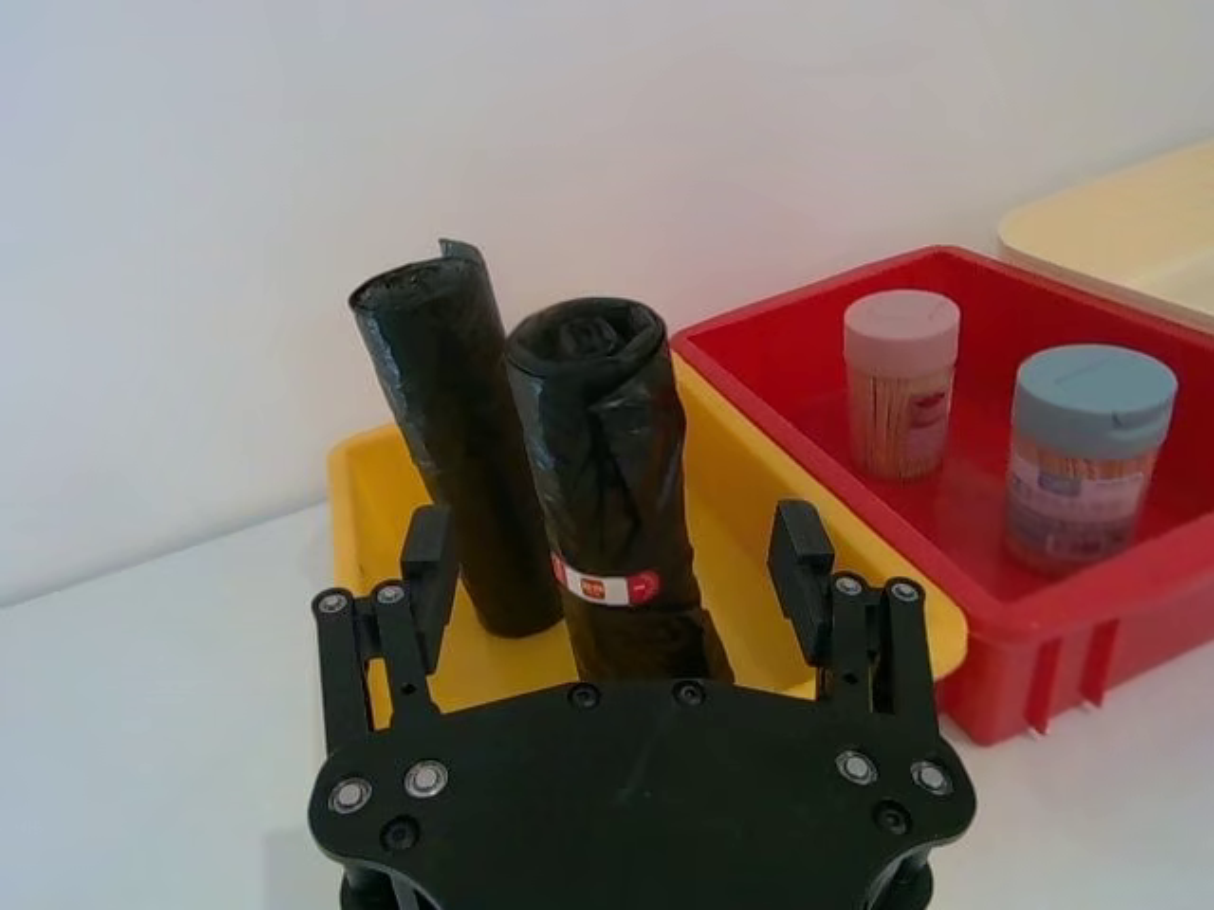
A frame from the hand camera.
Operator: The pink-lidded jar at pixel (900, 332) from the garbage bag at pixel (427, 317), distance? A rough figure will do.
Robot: 23 cm
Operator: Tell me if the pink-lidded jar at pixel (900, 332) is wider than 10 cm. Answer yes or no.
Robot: No
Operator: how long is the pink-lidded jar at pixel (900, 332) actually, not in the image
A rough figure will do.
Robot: 10 cm
